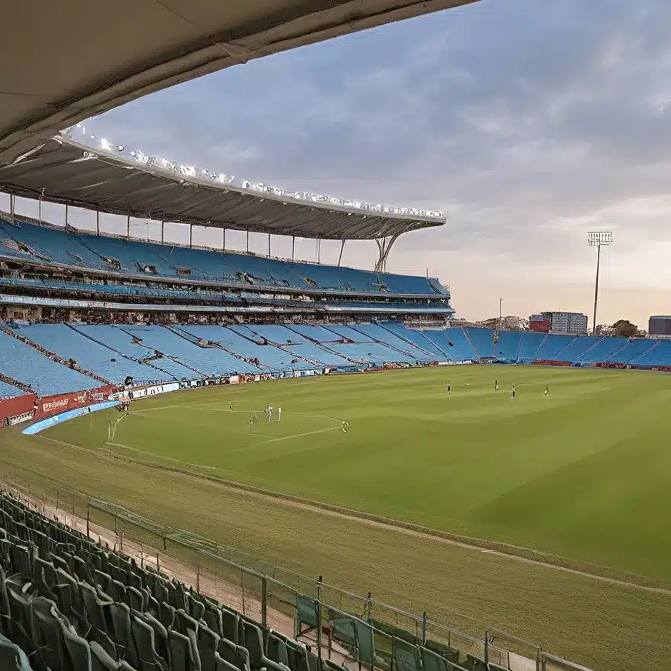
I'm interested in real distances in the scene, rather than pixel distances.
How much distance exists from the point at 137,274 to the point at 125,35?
6082 centimetres

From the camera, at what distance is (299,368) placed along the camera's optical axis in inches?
2479

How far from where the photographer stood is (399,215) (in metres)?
76.2

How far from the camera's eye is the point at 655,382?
5913 cm

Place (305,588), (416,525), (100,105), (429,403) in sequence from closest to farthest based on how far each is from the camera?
(100,105)
(305,588)
(416,525)
(429,403)

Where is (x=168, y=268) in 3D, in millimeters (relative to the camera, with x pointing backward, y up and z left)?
(-68024, 8066, 20194)

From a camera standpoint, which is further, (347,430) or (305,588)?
(347,430)

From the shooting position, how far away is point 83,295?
58.0 meters

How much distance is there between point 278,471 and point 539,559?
1045cm

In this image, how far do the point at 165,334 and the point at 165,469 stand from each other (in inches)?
1622

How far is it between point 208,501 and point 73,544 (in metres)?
7.89

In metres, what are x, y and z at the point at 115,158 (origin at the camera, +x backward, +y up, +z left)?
(-42.92, 13.35, 16.67)

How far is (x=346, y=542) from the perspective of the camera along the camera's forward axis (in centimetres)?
1391

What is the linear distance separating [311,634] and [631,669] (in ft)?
16.4

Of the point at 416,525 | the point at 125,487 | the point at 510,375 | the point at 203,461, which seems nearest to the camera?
the point at 416,525

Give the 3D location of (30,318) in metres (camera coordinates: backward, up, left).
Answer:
(-52.47, 1.53, 28.69)

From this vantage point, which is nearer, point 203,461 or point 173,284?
point 203,461

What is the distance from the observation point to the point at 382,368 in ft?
235

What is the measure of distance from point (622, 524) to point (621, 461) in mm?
8264

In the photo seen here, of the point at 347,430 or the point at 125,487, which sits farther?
the point at 347,430

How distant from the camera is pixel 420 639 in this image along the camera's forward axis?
8162 mm

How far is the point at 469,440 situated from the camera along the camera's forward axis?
88.4 feet

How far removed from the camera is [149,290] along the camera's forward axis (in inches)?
2464
